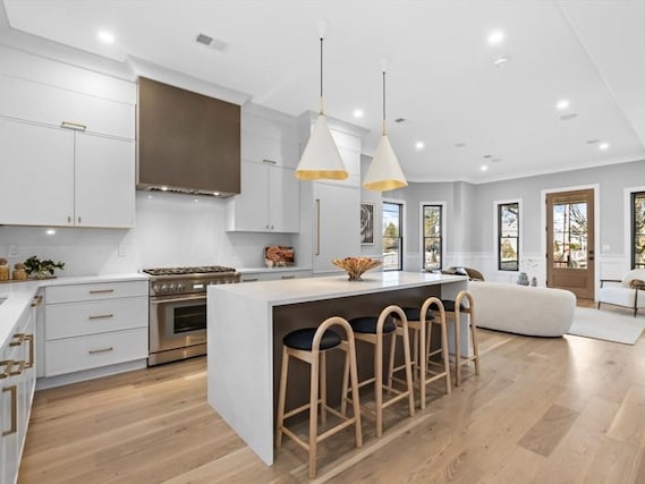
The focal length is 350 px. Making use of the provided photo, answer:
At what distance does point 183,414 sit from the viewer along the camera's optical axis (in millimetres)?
2504

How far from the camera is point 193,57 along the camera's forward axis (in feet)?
10.9

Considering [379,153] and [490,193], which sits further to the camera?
[490,193]

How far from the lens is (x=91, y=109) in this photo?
3.33 m

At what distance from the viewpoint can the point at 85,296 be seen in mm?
3100

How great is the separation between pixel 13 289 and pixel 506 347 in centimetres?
457

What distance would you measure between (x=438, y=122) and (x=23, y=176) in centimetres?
465

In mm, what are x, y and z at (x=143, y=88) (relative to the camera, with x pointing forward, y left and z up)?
(3506, 1737, 1491)

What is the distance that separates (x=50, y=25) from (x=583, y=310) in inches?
305

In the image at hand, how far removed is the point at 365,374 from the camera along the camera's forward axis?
288 cm

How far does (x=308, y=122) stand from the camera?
4.61 meters

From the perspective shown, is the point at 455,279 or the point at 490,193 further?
the point at 490,193

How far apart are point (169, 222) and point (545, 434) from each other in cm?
394

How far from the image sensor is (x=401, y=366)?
2921 mm

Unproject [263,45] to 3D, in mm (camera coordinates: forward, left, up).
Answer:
(3087, 506, 1704)

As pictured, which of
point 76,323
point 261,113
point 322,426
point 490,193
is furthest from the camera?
point 490,193

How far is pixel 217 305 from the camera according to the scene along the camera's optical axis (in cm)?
246

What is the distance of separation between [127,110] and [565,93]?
4.61 meters

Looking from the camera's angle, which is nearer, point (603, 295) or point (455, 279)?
point (455, 279)

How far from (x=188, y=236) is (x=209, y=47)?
6.72 feet

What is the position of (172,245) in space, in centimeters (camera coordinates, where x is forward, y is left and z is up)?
(410, 170, -4)

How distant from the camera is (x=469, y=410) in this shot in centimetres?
246

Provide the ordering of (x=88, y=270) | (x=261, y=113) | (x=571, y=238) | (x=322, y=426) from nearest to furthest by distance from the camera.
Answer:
(x=322, y=426) → (x=88, y=270) → (x=261, y=113) → (x=571, y=238)
